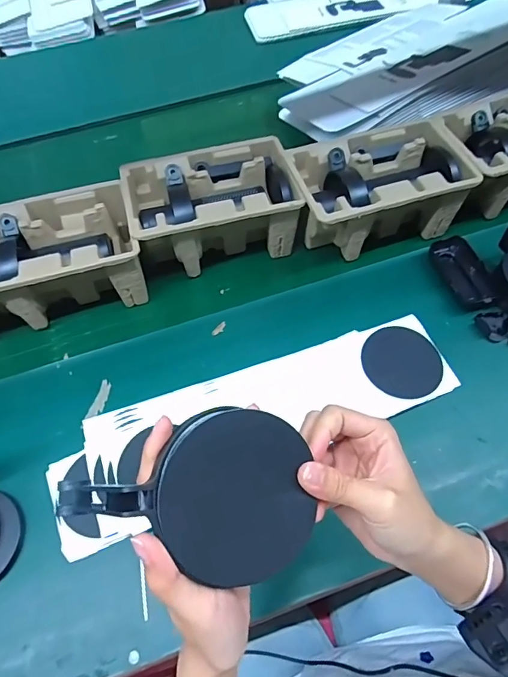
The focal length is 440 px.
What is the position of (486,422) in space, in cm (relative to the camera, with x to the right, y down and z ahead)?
(25.9, 9.3, 48.5)

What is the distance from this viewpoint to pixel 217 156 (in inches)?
24.31

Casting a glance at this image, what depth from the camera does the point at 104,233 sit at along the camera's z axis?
1.919 feet

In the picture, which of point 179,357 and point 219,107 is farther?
point 219,107

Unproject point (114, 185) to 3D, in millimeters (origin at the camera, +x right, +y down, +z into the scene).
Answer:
(-189, -206, 589)

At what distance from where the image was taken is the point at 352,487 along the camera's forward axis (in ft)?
0.86

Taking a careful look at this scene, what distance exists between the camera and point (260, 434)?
0.26 meters

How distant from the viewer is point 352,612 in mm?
566

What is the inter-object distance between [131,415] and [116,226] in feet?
0.90

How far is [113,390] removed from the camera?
544mm

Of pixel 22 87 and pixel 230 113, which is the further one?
pixel 22 87

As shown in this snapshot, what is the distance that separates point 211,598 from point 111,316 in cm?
46.1

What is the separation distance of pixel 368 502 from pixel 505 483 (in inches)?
11.02

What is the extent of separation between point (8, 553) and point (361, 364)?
1.398 ft

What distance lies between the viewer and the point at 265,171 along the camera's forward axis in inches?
24.13

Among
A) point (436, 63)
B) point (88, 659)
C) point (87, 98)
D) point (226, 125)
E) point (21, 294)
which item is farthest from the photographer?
point (87, 98)

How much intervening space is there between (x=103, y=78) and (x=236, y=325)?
847 mm

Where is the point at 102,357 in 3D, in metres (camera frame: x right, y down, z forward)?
(-0.192, 0.024, 0.554)

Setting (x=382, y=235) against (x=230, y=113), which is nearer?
(x=382, y=235)

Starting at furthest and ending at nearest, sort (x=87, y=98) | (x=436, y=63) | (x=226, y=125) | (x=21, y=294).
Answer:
1. (x=87, y=98)
2. (x=226, y=125)
3. (x=436, y=63)
4. (x=21, y=294)

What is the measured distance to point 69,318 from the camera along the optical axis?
2.020 ft

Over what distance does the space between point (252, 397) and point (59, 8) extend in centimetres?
123.0

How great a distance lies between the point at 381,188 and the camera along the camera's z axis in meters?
0.55
